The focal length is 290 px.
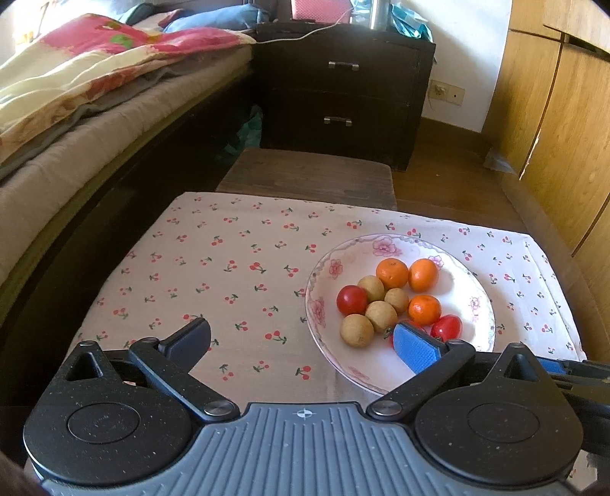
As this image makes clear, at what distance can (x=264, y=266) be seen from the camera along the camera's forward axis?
12.03 inches

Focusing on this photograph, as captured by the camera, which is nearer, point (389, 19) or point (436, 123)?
point (389, 19)

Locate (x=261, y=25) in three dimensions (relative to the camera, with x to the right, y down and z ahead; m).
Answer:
(-0.126, -0.690, 0.633)

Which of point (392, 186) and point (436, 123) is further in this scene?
point (436, 123)

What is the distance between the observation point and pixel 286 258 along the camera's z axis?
0.316m

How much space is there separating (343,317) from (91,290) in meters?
0.282

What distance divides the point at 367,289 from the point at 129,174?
1.096 ft

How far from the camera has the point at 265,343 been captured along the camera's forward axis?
24.1cm

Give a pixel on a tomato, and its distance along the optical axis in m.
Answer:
(446, 327), 0.224 m

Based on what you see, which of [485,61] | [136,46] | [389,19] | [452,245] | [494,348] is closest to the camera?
[494,348]

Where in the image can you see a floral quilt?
(76, 76)

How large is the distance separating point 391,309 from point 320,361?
0.076 meters

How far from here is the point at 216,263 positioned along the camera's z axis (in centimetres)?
30.4

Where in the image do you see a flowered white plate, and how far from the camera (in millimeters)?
(459, 301), 263 millimeters

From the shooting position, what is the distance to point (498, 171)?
96.7 centimetres

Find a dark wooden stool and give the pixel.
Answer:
[309, 176]

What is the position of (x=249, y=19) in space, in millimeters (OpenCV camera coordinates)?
(-169, -735, 639)

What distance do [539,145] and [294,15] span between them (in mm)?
975

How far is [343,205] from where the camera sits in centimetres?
38.5

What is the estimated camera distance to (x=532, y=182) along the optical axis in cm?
74.2

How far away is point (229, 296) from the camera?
274 mm
